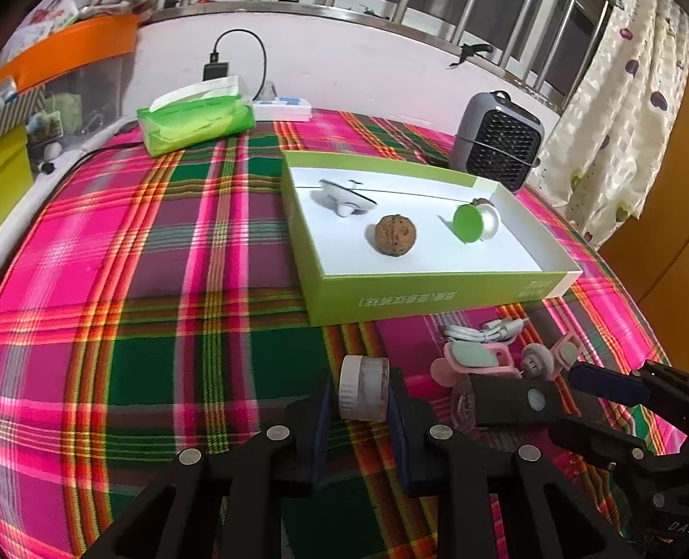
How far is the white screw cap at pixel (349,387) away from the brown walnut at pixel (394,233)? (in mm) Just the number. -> 112
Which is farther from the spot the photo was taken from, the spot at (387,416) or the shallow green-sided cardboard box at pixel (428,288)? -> shallow green-sided cardboard box at pixel (428,288)
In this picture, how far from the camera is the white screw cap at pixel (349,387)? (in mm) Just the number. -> 104
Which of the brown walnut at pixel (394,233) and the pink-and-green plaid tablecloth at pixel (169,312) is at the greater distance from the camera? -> brown walnut
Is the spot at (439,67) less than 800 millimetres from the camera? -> yep
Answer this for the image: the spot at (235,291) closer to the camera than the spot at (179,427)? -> nope
